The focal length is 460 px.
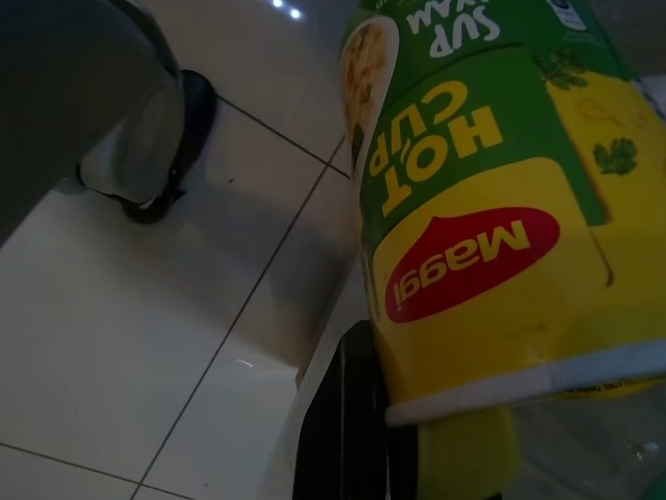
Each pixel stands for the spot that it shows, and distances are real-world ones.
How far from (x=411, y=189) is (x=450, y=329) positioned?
0.027 metres

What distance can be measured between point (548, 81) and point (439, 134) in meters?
0.020

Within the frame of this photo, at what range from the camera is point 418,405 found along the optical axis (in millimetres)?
67

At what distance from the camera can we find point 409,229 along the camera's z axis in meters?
0.078

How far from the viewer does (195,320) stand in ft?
2.059

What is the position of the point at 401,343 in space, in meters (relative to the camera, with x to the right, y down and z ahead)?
(0.011, 0.015, 0.073)

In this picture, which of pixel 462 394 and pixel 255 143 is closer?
pixel 462 394

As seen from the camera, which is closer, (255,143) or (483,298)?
(483,298)

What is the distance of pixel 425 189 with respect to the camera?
0.255ft

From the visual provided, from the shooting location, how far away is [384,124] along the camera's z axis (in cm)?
9.5

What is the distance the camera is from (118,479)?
0.668m

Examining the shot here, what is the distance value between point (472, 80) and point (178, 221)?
55.5 centimetres

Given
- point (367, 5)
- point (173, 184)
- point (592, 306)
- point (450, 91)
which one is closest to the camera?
point (592, 306)

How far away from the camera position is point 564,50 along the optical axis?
0.265ft

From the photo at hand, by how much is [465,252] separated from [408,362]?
0.019 metres

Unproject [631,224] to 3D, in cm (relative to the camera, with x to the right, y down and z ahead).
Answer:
(4.2, -0.4, 6.4)

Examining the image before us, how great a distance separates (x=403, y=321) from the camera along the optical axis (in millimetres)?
74

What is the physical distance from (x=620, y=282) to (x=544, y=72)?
0.039 metres

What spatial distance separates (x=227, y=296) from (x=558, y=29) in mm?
583

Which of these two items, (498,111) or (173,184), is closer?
(498,111)

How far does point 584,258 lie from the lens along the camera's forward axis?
0.205 feet

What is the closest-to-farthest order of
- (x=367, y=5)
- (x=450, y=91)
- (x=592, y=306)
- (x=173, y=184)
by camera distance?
(x=592, y=306), (x=450, y=91), (x=367, y=5), (x=173, y=184)

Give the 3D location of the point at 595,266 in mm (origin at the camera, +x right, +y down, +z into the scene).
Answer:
(36, 2, 62)
